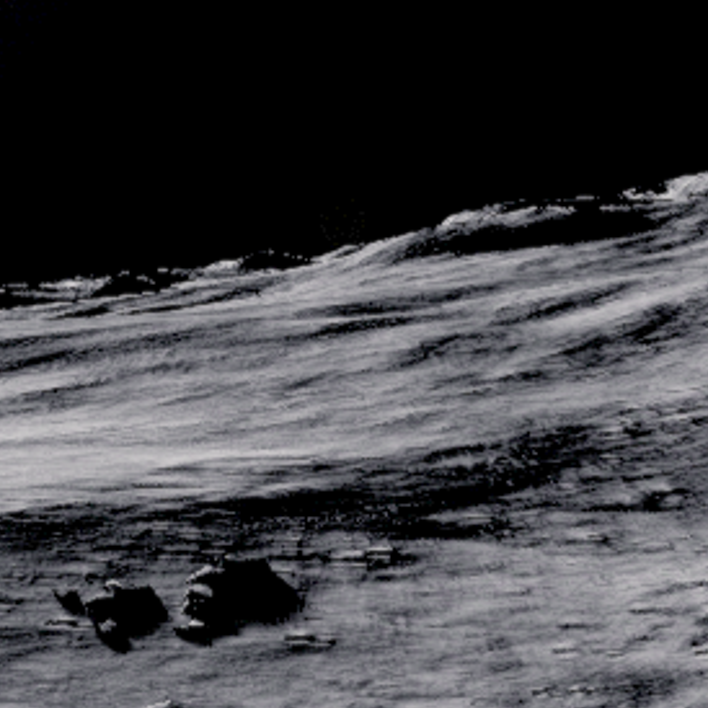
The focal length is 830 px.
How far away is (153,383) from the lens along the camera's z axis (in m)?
68.4

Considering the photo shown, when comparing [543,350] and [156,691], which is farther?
[543,350]

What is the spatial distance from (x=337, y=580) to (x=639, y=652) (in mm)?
7474

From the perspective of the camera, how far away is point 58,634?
1663cm

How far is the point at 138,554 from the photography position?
21.8 m

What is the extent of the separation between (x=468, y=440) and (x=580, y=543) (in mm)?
13197

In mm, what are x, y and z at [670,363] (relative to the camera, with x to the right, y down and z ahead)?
(20366, 695, 50138)

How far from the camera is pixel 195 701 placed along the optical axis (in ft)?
45.6

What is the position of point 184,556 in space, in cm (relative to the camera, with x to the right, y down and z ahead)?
(-394, 505, 2178)

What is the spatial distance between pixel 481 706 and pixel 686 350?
45.2 m

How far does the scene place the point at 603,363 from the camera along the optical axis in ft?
176

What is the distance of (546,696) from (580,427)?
23807mm

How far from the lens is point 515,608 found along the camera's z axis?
1841 centimetres

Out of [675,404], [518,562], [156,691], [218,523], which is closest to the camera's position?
[156,691]

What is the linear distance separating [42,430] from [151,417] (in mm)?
5550

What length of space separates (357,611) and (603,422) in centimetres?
2208

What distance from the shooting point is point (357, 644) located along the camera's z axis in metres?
16.5

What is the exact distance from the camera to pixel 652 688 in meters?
14.1

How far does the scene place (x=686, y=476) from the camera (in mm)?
28270

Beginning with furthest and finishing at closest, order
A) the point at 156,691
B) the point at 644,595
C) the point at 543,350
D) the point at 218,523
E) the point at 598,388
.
the point at 543,350, the point at 598,388, the point at 218,523, the point at 644,595, the point at 156,691

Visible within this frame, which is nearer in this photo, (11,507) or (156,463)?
(11,507)

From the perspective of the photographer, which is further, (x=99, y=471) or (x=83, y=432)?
(x=83, y=432)

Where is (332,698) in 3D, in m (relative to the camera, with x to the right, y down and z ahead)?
(-0.24, 5.72, 14.08)
